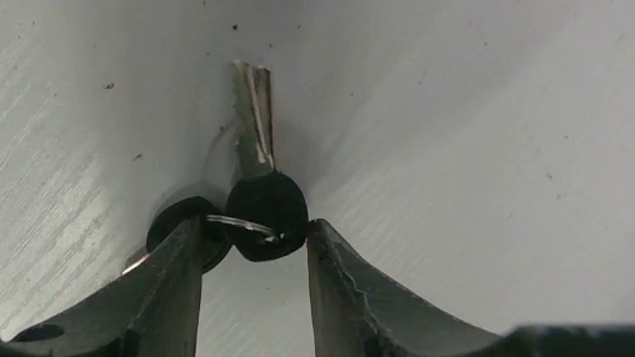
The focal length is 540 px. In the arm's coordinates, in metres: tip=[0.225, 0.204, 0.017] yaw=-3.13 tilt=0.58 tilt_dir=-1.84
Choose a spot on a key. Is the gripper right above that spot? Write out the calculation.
Key: pixel (264, 202)
Spot straight below the gripper: (253, 228)
Gap right in the image ≈ 0.003 m
Gap up in the image ≈ 0.007 m
Image right, in the arm's axes = (cos(yaw), sin(yaw)) = (cos(-3.13), sin(-3.13)) = (-1.000, -0.012)
Image up, in the arm's axes = (-sin(yaw), cos(yaw)) = (0.012, -1.000)
Move = gap right × image right + gap up × image up = 0.003 × (-1.000, -0.012) + 0.007 × (0.012, -1.000) = (-0.003, -0.007) m
Goal = tip + move = (0.225, 0.204) + (-0.003, -0.007) = (0.222, 0.197) m
Distance to move = √((-0.003)² + (-0.007)²) = 0.008 m
Lined up (within 0.02 m)? 0.008 < 0.02, so yes
